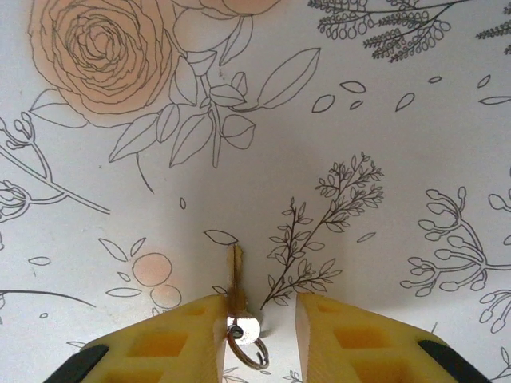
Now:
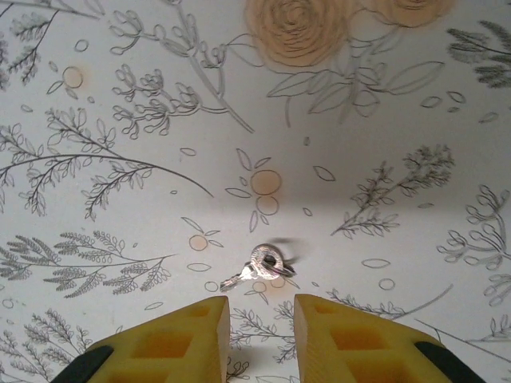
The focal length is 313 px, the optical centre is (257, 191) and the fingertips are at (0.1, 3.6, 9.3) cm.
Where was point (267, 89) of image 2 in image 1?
[105, 153]
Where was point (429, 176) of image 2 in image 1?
[356, 199]
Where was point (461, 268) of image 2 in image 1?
[440, 299]
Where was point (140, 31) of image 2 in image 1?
out of view
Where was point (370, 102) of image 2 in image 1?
[243, 128]
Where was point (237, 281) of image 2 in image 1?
out of view
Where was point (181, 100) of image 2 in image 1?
[2, 200]
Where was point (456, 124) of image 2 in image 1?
[366, 123]
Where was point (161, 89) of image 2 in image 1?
out of view
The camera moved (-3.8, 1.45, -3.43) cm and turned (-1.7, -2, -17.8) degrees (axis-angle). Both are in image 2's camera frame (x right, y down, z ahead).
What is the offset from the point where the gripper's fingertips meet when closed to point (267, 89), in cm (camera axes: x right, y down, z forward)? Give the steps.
Match in image 1: (105, 153)
Lens distortion: small
Without the rotation = (105, 153) rotated by (1.7, 2, 17.8) degrees = (137, 102)
Disparity in x = 137 - 267 = -130 px
Pixels from centre = 137 - 257 = -120 px
Depth = (focal length · move right - pixels from centre · move ahead) / disparity = (313 · (-3.8) - (-120) · (-3.43)) / (-130) = (-1189.4 - 411.6) / (-130) = -1601 / (-130) = 12.3 cm
Right of the camera = (x - centre x) · depth / focal length = (267 - 257) · 12.3 / 313 = 0.4 cm
Down from the camera = (y - centre y) · depth / focal length = (89 - 191) · 12.3 / 313 = -4.0 cm
Offset = (right, down, depth) - fingertips = (0.4, -4.0, 12.3) - (0.1, 3.6, 9.3) = (0.3, -7.6, 3.0) cm
Is that point where the fingertips would close? no
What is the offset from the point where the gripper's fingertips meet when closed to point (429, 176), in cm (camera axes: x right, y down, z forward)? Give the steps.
Match in image 1: (356, 199)
Lens distortion: small
Without the rotation = (356, 199) rotated by (1.7, 2, 17.8) degrees = (362, 222)
Disparity in x = 362 - 429 = -67 px
Pixels from centre = 362 - 257 = 105 px
Depth = (focal length · move right - pixels from centre · move ahead) / disparity = (313 · (-3.8) - 105 · (-3.43)) / (-67) = (-1189.4 - (-360.15)) / (-67) = -829.25 / (-67) = 12.4 cm
Right of the camera = (x - centre x) · depth / focal length = (429 - 257) · 12.4 / 313 = 6.8 cm
Down from the camera = (y - centre y) · depth / focal length = (176 - 191) · 12.4 / 313 = -0.6 cm
Offset = (right, down, depth) - fingertips = (6.8, -0.6, 12.4) - (0.1, 3.6, 9.3) = (6.7, -4.2, 3.1) cm
Is that point where the fingertips would close? no
